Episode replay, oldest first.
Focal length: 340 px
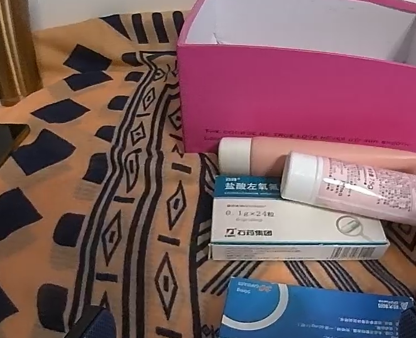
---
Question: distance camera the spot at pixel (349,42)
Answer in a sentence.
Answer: The spot at pixel (349,42) has a depth from the camera of 43.4 centimetres.

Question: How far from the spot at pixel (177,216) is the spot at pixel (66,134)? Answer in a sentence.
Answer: Between the spot at pixel (66,134) and the spot at pixel (177,216), the distance is 16.9 centimetres.

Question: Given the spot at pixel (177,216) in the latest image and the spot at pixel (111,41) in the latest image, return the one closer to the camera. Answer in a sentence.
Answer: Weighing the spot at pixel (177,216) in the latest image against the spot at pixel (111,41) in the latest image for camera distance, the nearer is the spot at pixel (177,216) in the latest image.

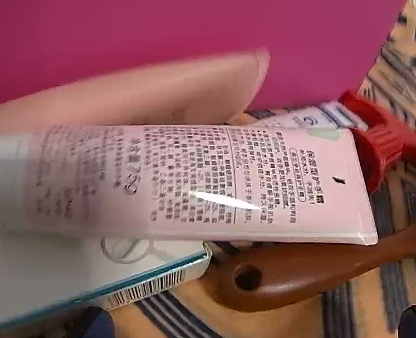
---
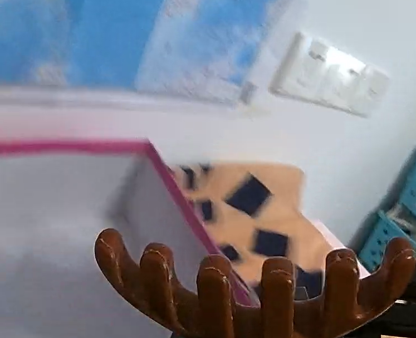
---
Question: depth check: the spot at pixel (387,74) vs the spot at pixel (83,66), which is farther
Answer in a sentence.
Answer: For the spot at pixel (387,74) versus the spot at pixel (83,66), the deeper object is the spot at pixel (387,74).

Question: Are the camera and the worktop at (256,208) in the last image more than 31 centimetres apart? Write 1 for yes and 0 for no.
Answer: 1

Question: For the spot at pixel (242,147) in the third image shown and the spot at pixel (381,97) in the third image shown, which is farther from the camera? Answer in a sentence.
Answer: As for the spot at pixel (242,147) in the third image shown and the spot at pixel (381,97) in the third image shown, the farther away is the spot at pixel (381,97) in the third image shown.

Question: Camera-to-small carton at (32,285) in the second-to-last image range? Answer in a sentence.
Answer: The camera depth at the small carton at (32,285) in the second-to-last image is 10.1 centimetres.

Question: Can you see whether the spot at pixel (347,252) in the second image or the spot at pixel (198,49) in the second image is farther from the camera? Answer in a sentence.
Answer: Out of the spot at pixel (347,252) in the second image and the spot at pixel (198,49) in the second image, the one further from the camera is the spot at pixel (198,49) in the second image.

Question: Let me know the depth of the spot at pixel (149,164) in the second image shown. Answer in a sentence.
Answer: The z-distance from the camera to the spot at pixel (149,164) in the second image shown is 10.5 centimetres.

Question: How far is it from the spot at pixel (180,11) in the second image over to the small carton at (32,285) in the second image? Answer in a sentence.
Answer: A string stretched from the spot at pixel (180,11) in the second image to the small carton at (32,285) in the second image would measure 11.9 centimetres.

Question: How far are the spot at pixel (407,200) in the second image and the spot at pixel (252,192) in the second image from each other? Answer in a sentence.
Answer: The distance from the spot at pixel (407,200) in the second image to the spot at pixel (252,192) in the second image is 10.8 centimetres.

